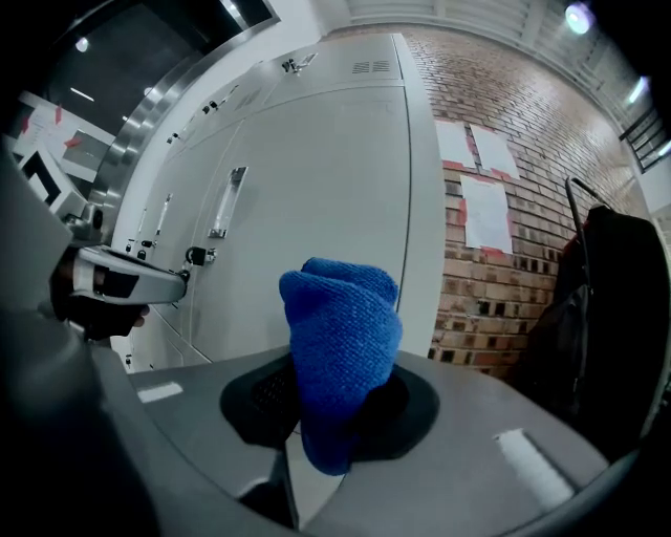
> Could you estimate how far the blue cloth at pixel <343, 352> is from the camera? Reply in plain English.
Somewhere near 55 millimetres.
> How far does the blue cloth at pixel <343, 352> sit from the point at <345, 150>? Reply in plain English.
About 178 millimetres, straight-line.
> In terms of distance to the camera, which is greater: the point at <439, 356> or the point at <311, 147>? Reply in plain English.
The point at <439, 356>, it's more distant.
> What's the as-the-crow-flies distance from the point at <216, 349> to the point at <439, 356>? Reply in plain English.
I'd say 616 millimetres.
